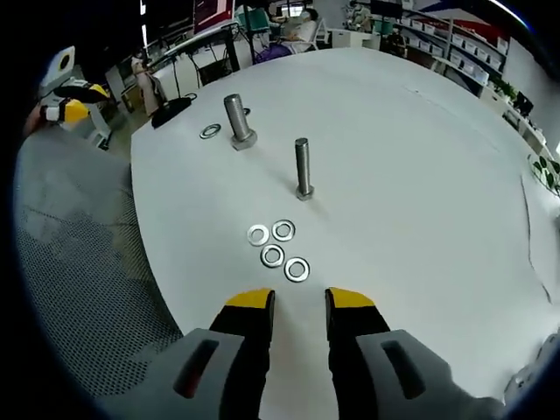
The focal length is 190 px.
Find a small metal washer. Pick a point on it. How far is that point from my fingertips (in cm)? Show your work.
Where the fingertips would meet: pixel (307, 285), depth: about 12.8 cm
Small metal washer: pixel (302, 277), depth: about 13.0 cm
Ahead = object depth - fingertip depth = 13.0 - 12.8 = 0.2 cm
Right of the fingertips: about -0.4 cm
Down from the fingertips: about -0.5 cm
Straight-line distance = sqrt(ahead^2 + right^2 + down^2) = sqrt(0.2^2 + (-0.4)^2 + (-0.5)^2) = 0.7 cm
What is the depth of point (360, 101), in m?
0.266
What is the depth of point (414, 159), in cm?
18.4
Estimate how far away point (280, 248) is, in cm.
14.4
